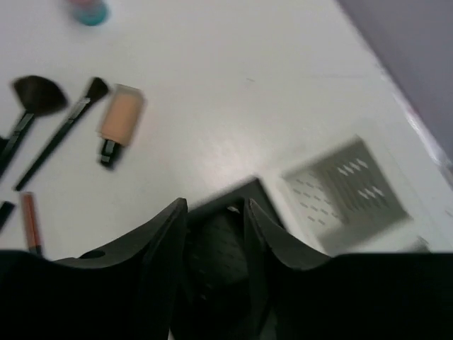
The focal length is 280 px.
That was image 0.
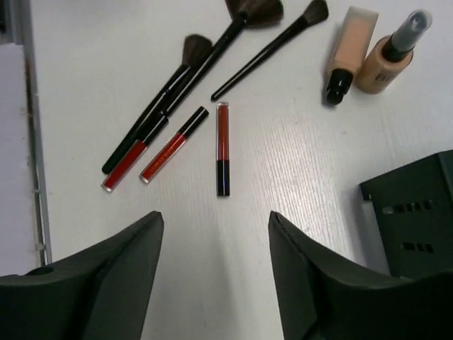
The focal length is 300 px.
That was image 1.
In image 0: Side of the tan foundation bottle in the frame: left.
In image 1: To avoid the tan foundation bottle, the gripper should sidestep left.
